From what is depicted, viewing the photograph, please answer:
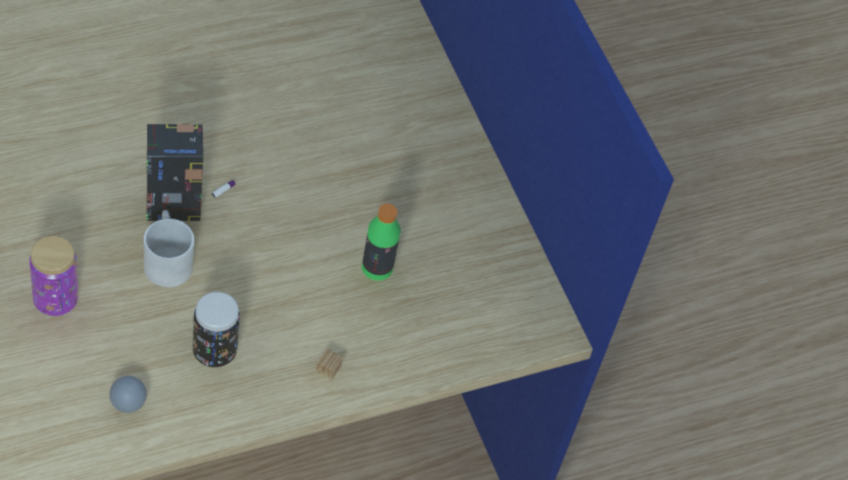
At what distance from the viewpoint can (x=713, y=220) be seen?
3957mm

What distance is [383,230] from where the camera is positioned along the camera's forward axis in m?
2.839

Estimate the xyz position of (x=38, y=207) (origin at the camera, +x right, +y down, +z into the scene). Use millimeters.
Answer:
(-633, -53, 2937)

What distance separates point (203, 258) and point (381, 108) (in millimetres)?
453

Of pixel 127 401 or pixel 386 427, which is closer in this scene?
pixel 127 401

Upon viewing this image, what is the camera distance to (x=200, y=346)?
9.054ft

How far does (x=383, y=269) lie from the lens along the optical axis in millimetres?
2914

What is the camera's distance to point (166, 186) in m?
2.877

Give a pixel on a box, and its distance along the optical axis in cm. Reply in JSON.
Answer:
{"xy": [174, 171], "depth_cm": 284.7}

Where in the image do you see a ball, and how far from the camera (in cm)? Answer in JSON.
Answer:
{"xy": [128, 394], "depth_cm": 269.5}

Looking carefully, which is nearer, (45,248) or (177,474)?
(45,248)

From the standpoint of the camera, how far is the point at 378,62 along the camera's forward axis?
3.216m

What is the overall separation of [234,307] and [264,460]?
0.805m

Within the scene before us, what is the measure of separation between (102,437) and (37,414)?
0.106 m

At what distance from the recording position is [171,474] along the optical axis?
342.4 centimetres

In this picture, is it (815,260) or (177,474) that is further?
(815,260)

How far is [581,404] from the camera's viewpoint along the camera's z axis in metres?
3.046

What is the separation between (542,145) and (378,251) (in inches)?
12.64

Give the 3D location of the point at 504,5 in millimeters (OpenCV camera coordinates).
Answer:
(132, -385, 2937)
